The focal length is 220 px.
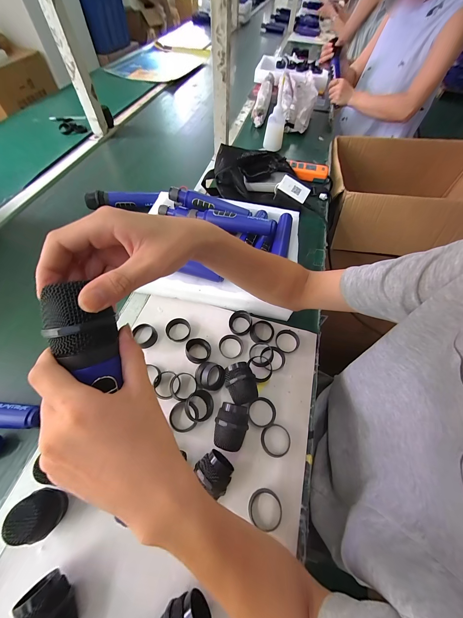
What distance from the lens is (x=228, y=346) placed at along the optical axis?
42.0 cm

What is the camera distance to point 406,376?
0.302m

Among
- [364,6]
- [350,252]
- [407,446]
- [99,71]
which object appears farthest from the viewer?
[364,6]

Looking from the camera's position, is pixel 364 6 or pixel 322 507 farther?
pixel 364 6

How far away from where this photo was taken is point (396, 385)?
32.0cm

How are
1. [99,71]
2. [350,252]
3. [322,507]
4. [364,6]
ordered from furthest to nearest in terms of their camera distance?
1. [364,6]
2. [99,71]
3. [350,252]
4. [322,507]

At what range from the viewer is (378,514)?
29.3 centimetres

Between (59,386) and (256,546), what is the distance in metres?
0.206

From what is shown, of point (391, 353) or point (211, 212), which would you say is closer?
point (391, 353)

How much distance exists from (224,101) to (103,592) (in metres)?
1.010

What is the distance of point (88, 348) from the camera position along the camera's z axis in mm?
160

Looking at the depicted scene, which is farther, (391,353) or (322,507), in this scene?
(322,507)

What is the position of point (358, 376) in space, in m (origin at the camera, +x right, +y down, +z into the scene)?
(0.207, 0.110, 0.367)

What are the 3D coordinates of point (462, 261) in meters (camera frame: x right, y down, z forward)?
(0.223, -0.046, 0.217)

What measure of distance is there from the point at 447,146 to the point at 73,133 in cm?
138.6

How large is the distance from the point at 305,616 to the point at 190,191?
637mm

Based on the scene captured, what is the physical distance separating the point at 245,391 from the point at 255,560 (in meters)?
0.172

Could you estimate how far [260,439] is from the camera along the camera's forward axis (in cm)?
34.2

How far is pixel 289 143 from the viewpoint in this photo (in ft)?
2.820

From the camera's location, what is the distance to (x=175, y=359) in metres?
0.400

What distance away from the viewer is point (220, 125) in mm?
705

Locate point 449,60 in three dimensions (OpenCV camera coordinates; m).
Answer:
(0.784, -0.890, 0.808)

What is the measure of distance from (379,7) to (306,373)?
2134mm
